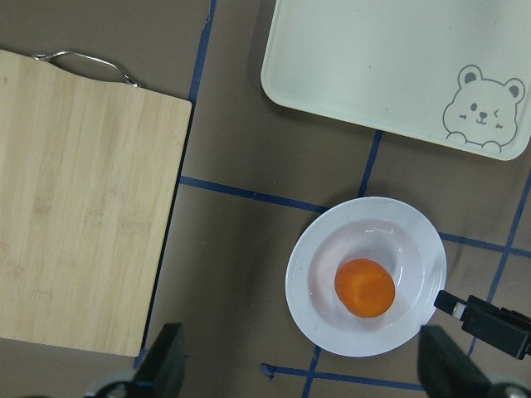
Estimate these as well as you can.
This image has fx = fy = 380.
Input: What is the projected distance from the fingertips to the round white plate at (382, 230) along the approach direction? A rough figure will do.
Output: roughly 36 centimeters
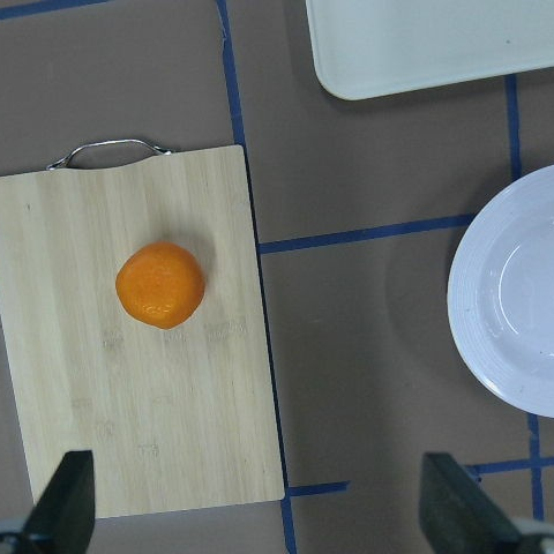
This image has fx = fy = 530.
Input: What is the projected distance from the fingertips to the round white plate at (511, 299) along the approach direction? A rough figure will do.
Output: roughly 33 centimeters
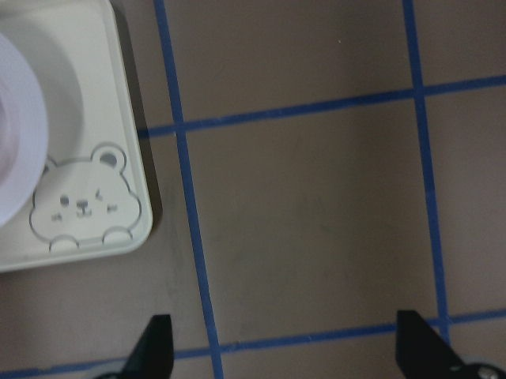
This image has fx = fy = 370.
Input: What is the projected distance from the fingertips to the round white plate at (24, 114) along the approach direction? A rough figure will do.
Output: roughly 21 centimeters
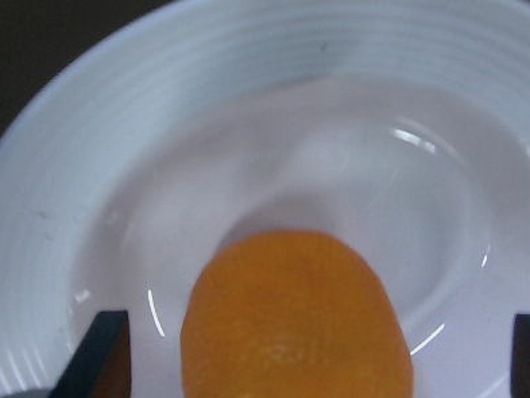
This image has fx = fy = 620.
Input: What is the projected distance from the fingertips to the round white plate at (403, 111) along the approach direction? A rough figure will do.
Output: roughly 5 centimeters
